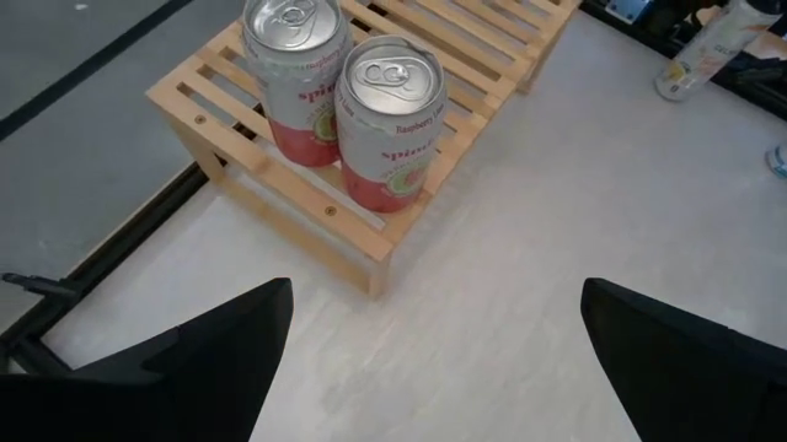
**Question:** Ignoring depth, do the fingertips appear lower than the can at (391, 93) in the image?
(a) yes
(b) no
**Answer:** (a)

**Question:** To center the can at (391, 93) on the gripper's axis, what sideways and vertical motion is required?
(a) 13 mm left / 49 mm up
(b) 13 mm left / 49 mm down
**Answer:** (a)

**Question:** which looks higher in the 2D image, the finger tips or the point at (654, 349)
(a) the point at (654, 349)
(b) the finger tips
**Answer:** (b)

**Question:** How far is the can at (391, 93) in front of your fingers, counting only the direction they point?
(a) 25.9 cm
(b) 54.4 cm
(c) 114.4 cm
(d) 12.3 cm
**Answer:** (d)

